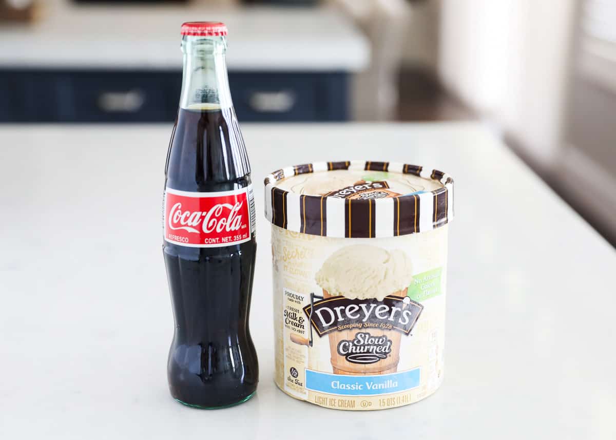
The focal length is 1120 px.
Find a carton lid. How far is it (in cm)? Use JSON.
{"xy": [359, 199], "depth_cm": 70.2}
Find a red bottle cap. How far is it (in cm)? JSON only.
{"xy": [204, 28], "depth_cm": 70.0}
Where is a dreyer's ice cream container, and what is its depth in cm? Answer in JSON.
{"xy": [359, 281], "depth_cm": 71.6}
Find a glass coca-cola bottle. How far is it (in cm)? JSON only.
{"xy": [209, 234], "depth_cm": 72.2}
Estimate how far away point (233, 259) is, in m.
0.741
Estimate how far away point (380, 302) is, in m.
0.721
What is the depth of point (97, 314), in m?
0.905
